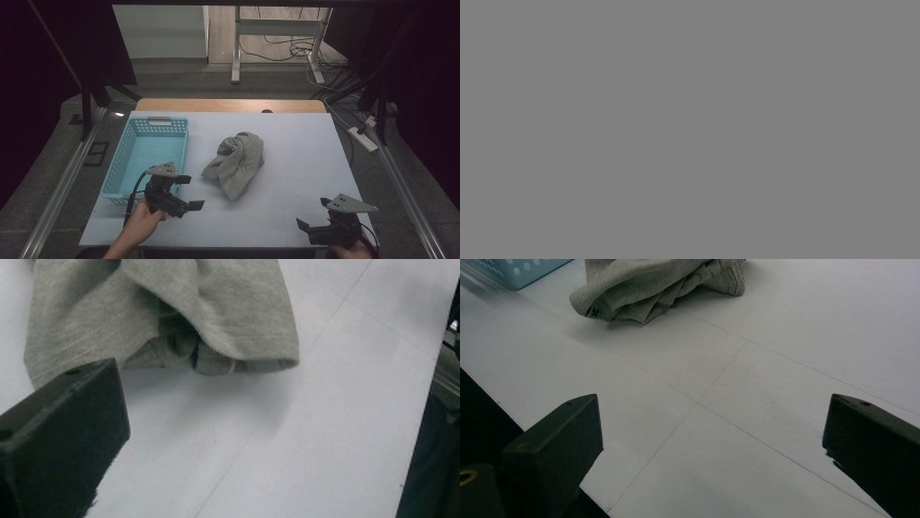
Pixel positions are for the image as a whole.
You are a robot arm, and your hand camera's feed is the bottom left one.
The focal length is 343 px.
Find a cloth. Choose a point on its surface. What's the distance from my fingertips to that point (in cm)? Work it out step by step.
Where the fingertips would meet: at (290, 388), depth ≈ 10.8 cm
Cloth: at (155, 291), depth ≈ 16.1 cm
Ahead = object depth − fingertip depth = 16.1 − 10.8 = 5.3 cm
Right of the fingertips ≈ -6.2 cm
Down from the fingertips ≈ -4.8 cm
Distance = √(ahead² + right² + down²) = √(5.3² + (-6.2)² + (-4.8)²) = 9.5 cm
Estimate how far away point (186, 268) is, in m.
0.183
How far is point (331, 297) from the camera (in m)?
0.329
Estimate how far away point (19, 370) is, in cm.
19.0
